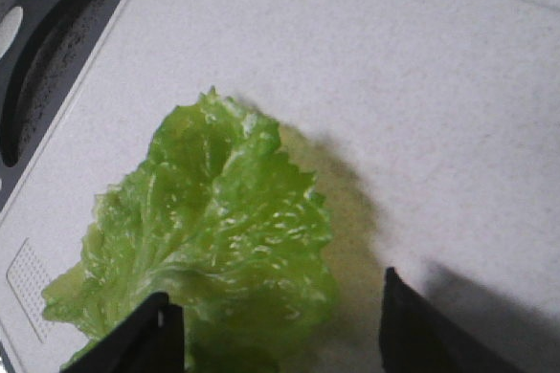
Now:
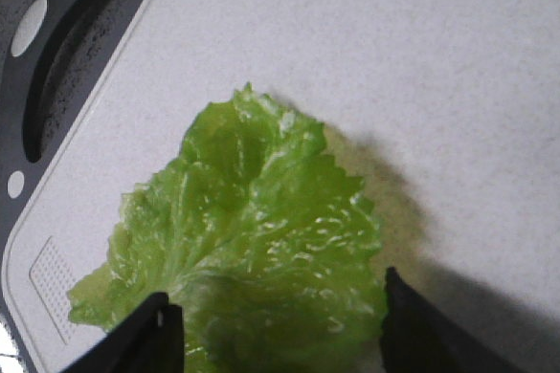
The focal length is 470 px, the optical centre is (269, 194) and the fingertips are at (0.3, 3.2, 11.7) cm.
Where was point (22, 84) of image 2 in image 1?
out of view
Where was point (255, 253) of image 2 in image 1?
[218, 248]
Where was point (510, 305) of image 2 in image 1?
[454, 291]
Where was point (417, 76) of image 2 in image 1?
[369, 79]
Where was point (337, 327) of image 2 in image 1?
[293, 314]
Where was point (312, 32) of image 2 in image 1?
[273, 38]
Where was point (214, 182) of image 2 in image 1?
[182, 181]
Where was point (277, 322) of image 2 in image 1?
[238, 311]
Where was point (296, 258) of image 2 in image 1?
[256, 251]
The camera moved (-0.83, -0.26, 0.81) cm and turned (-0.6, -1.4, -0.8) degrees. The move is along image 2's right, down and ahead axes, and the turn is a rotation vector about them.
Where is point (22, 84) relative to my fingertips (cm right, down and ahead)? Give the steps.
Same point in image 1: out of view, so can't triangulate
Depth: about 25.4 cm
Right of the camera: about -13.2 cm
Down from the camera: about -5.9 cm
Offset = (right, down, depth) - fingertips = (-13.2, -5.9, 25.4) - (0.3, 3.2, 11.7) = (-13.5, -9.1, 13.7) cm
If I closed now, would that point be between the fingertips? no
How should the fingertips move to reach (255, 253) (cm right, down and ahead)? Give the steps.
Same point in image 1: (218, 248)
Lens distortion: small
Corrected for the turn = (218, 248) rotated by (0.6, 1.4, 0.8) degrees = (229, 242)
Shift in x = 229 - 255 = -26 px
Pixels from centre = 229 - 269 = -40 px
Depth = (focal length * move right - pixels from centre * move ahead) / shift = (470 * (-0.83) - (-40) * 0.81) / (-26) = (-390.1 - (-32.4)) / (-26) = -357.7 / (-26) = 13.8 cm
Right of the camera = (x - centre x) * depth / focal length = (255 - 269) * 13.8 / 470 = -0.4 cm
Down from the camera = (y - centre y) * depth / focal length = (253 - 194) * 13.8 / 470 = 1.7 cm
Offset = (right, down, depth) - fingertips = (-0.4, 1.7, 13.8) - (0.3, 3.2, 11.7) = (-0.7, -1.5, 2.1) cm
If I closed now, would that point be between the fingertips? no
